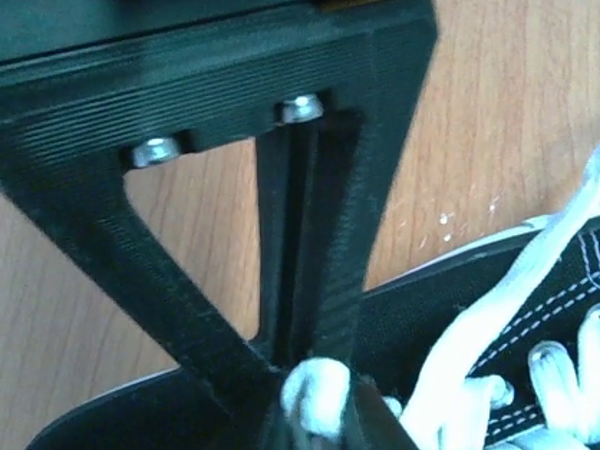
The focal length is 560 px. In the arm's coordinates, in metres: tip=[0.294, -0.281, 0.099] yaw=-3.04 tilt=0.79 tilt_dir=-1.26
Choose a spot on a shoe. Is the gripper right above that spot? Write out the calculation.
Shoe: at (577, 363)
Spot straight below the gripper: (315, 417)
Error right in the image ≈ 0.053 m
Error up in the image ≈ 0.012 m
Image right, in the arm's axes = (cos(yaw), sin(yaw)) = (cos(-3.04), sin(-3.04)) = (-0.995, -0.101)
Image up, in the arm's axes = (-sin(yaw), cos(yaw)) = (0.101, -0.995)
Move = error right * image right + error up * image up = 0.053 * (-0.995, -0.101) + 0.012 * (0.101, -0.995) = (-0.052, -0.017) m
Goal = tip + move = (0.294, -0.281) + (-0.052, -0.017) = (0.242, -0.298) m
Distance to move = sqrt((-0.052)^2 + (-0.017)^2) = 0.055 m
Lined up (within 0.02 m)? 0.055 >= 0.02, so no
